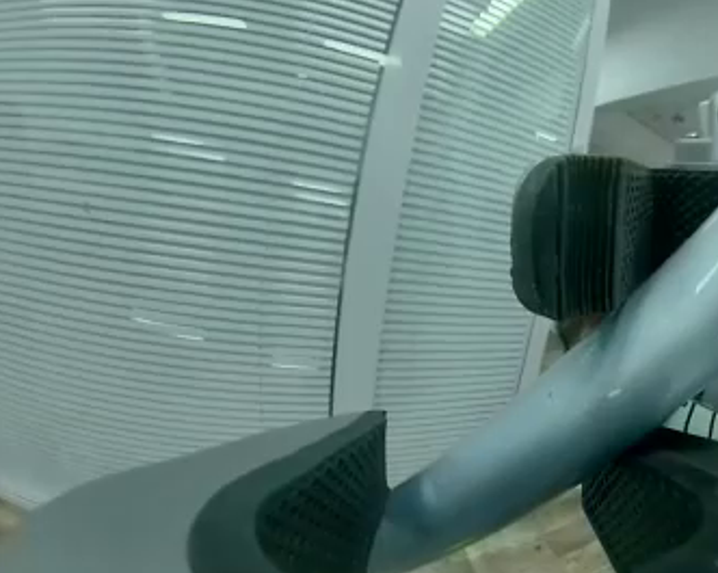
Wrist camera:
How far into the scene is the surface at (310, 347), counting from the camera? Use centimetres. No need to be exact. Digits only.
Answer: 72
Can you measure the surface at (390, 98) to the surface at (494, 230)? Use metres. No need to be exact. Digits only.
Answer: 0.37
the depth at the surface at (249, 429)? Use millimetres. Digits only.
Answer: 767
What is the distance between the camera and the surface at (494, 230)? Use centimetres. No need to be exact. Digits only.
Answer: 69
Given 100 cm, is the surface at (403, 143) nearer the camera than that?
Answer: Yes
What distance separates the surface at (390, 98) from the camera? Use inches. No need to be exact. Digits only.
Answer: 23
